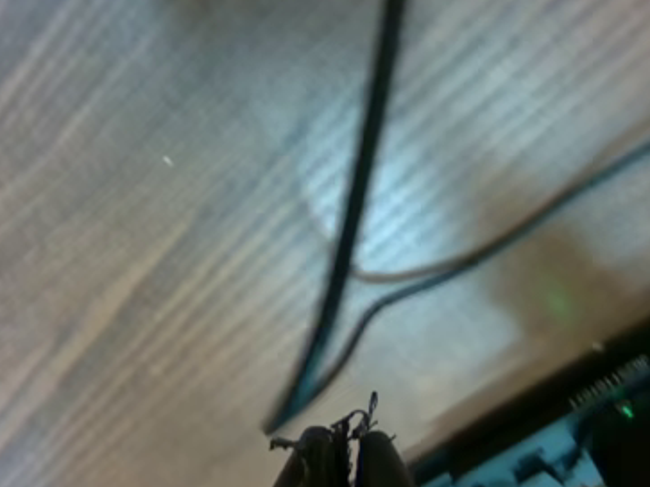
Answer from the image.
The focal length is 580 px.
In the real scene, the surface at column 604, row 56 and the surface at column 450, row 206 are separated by 7.9 centimeters, point to point.
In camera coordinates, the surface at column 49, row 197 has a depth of 20.9 centimeters.
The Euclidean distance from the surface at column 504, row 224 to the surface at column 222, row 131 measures 12.2 centimeters.
